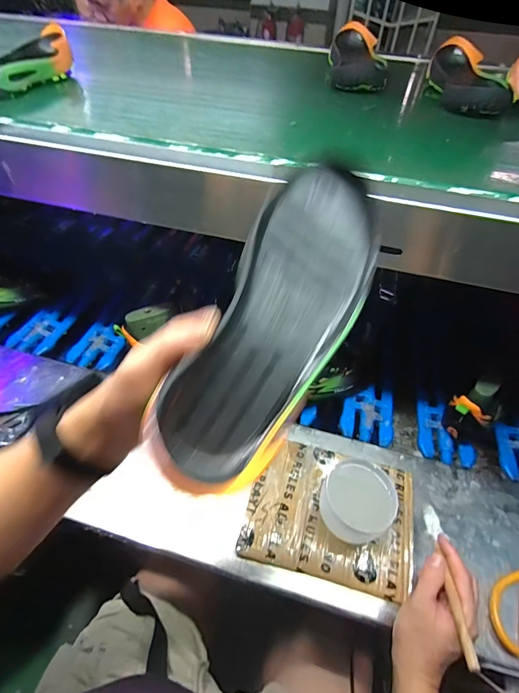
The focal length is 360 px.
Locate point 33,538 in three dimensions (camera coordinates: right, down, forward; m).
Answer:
(-0.191, 0.162, 0.301)

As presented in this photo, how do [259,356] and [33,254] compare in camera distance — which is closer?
[259,356]

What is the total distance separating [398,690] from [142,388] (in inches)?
17.13

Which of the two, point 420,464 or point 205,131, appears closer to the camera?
point 205,131

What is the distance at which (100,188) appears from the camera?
3.381 ft

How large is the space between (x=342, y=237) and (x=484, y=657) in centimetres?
54.3

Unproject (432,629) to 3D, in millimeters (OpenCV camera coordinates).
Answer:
(186, 304, 383)

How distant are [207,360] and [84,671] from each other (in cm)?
52.5

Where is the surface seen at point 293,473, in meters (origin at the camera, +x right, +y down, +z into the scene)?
(0.052, 0.197, 0.552)

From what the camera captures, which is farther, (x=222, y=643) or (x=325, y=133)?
(x=222, y=643)

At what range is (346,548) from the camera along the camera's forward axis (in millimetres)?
493

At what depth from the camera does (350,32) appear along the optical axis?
733mm

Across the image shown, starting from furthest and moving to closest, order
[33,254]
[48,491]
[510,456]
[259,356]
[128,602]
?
[33,254], [510,456], [128,602], [48,491], [259,356]

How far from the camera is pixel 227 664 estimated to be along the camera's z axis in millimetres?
890

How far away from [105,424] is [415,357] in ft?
2.448

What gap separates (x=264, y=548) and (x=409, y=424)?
17.69 inches

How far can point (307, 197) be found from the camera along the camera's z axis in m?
0.271

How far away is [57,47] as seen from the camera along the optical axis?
0.591 metres

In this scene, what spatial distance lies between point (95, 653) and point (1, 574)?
30.8 cm

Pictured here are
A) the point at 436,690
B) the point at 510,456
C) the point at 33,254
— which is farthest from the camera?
the point at 33,254

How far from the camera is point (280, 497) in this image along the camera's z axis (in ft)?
1.733

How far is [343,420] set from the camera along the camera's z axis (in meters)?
0.673

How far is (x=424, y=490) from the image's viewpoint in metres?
0.558
